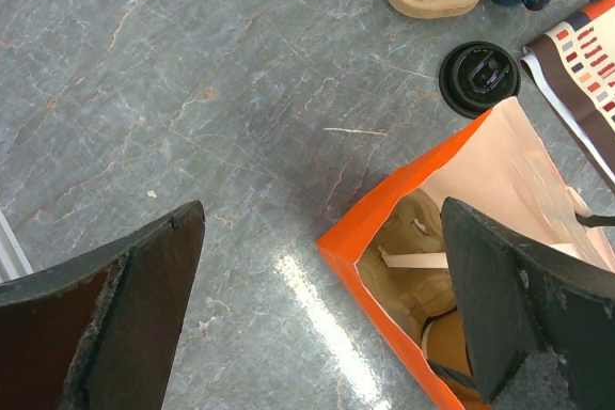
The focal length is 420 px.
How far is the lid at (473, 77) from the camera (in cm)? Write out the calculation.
Physical size ~ 8.6 cm
Opposite edges: (442, 95), (510, 57)
Size in pixels = sqrt((510 - 442)**2 + (95 - 57)**2) = 78 px
Depth = focal length * physical size / size in pixels = 420 * 8.6 / 78 = 46.3 cm
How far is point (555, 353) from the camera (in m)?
0.076
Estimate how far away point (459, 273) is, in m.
0.129
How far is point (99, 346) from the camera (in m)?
0.081
